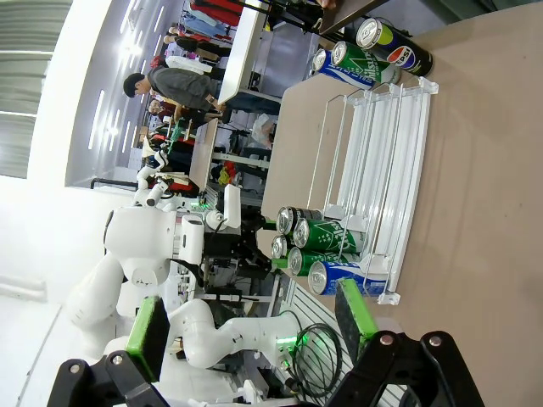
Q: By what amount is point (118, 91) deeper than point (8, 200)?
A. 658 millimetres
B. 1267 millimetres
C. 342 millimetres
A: B
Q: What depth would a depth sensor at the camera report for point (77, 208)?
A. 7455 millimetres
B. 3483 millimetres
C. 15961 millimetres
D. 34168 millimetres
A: B
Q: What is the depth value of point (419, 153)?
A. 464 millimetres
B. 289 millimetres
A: A
